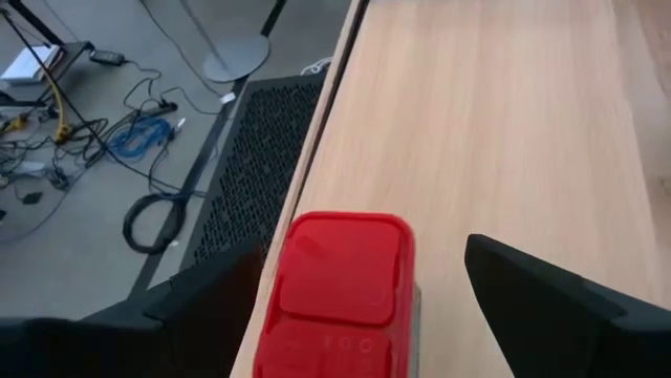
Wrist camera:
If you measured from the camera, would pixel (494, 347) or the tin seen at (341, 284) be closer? tin seen at (341, 284)
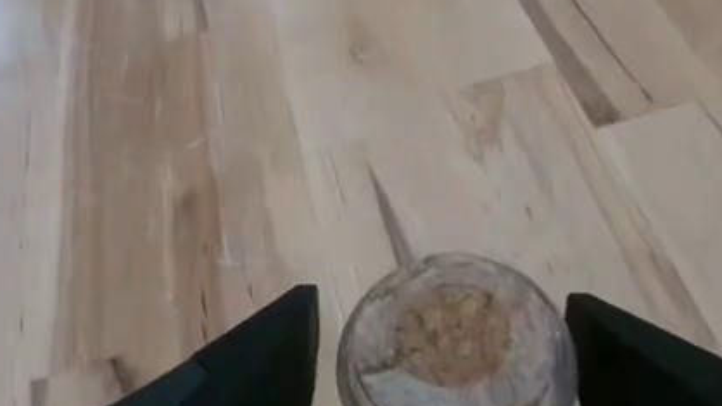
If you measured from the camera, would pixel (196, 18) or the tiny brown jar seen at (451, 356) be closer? tiny brown jar seen at (451, 356)
